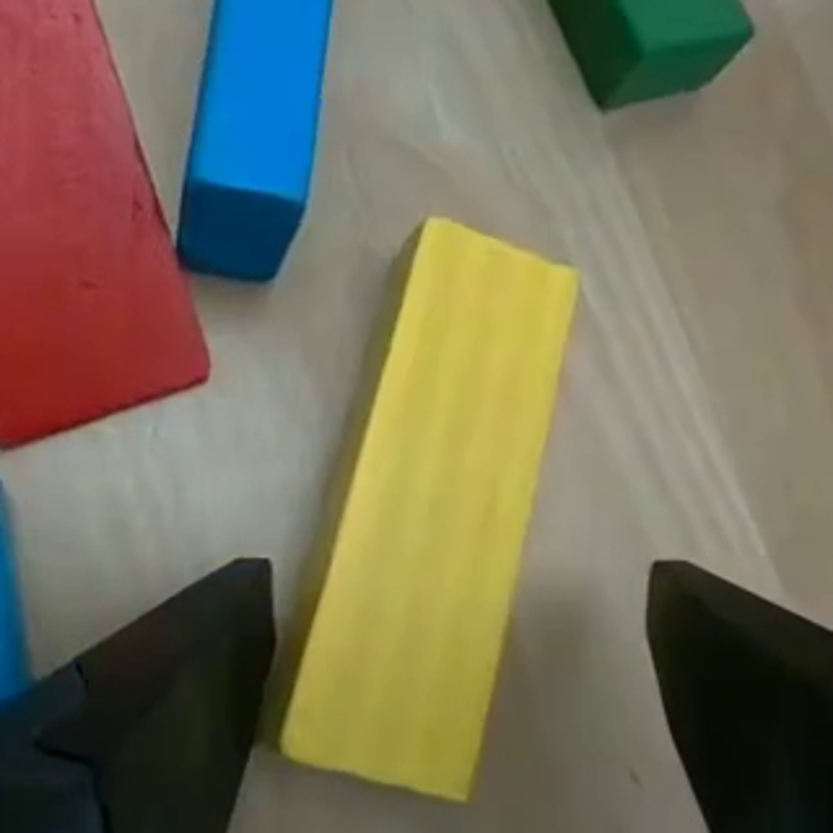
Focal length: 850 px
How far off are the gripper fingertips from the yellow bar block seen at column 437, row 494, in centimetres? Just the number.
1.9

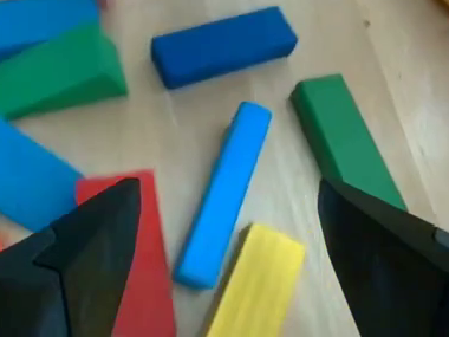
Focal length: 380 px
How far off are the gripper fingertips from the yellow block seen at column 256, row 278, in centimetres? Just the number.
5.2

